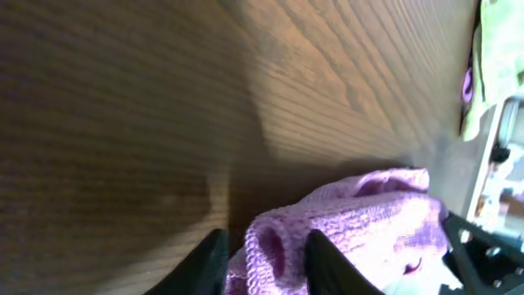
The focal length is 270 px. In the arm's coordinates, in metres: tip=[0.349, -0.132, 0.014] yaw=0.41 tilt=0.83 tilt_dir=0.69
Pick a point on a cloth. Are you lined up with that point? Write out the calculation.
Cloth: pixel (369, 214)
Where the gripper would land if lowered straight down: (261, 242)
Error right in the picture ≈ 0.076 m
Error up in the picture ≈ -0.014 m, after correcting for the viewing angle (in raw pixels, the point is above the landing spot)
Picture right, in the arm's axes = (cos(yaw), sin(yaw)) = (cos(0.41), sin(0.41)) = (0.917, 0.399)
Picture up, in the arm's axes = (-sin(yaw), cos(yaw)) = (-0.399, 0.917)
Move = error right × picture right + error up × picture up = 0.076 × (0.917, 0.399) + (-0.014) × (-0.399, 0.917) = (0.075, 0.017) m
Goal = tip + move = (0.349, -0.132) + (0.075, 0.017) = (0.424, -0.115) m
Length of the move = √(0.075² + 0.017²) = 0.077 m
Lined up (within 0.02 m)? 0.077 ≥ 0.02, so no
